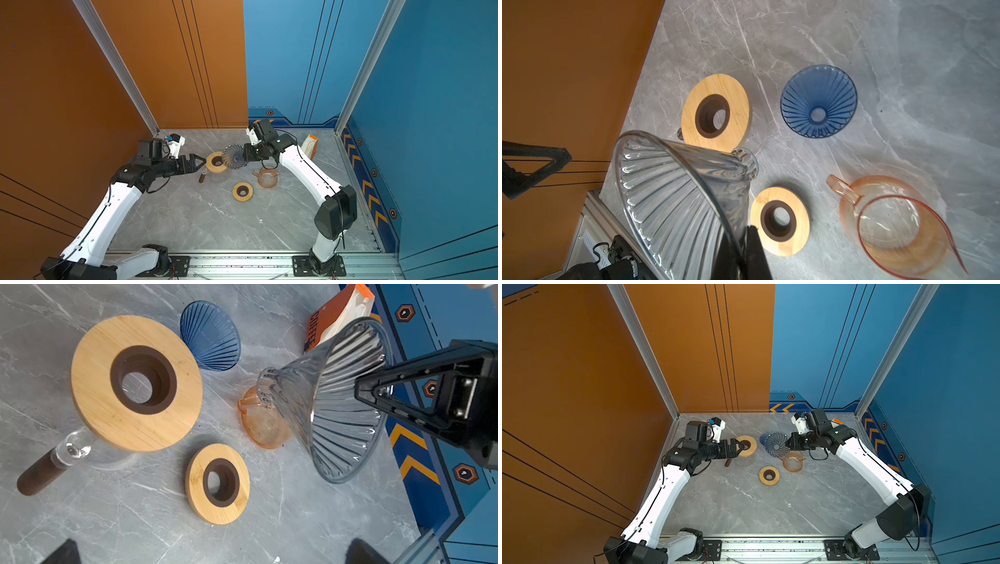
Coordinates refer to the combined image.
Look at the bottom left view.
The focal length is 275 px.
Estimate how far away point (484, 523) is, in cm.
62.9
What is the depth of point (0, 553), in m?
0.257
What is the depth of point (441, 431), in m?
0.203
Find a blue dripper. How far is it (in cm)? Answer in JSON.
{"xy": [211, 335], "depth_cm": 40.9}
